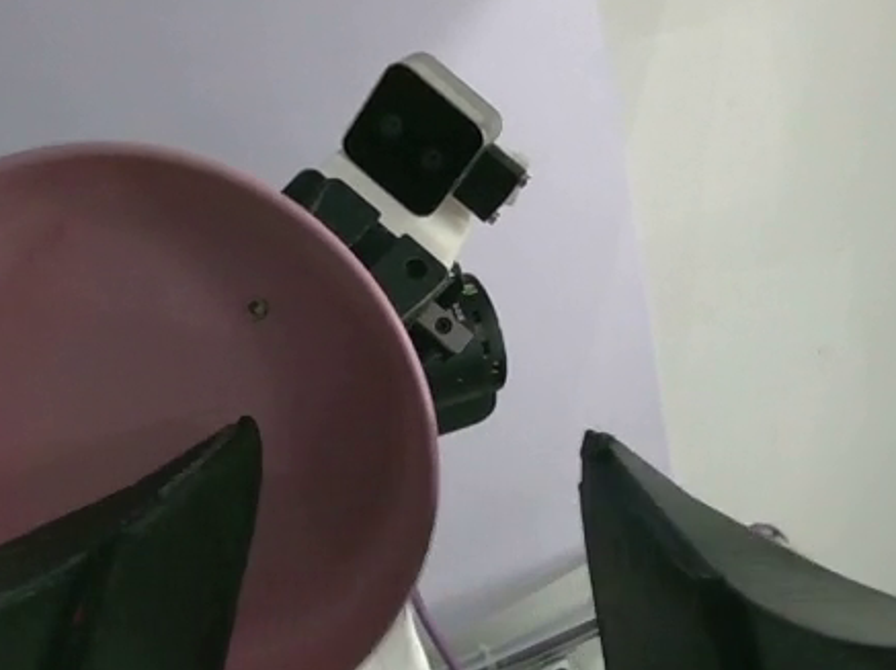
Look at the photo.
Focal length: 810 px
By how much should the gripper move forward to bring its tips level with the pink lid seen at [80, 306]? 0.021 m.
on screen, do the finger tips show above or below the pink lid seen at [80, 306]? Below.
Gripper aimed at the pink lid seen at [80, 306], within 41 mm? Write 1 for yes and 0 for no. 0
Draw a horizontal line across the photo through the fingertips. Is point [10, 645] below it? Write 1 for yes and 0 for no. 1.
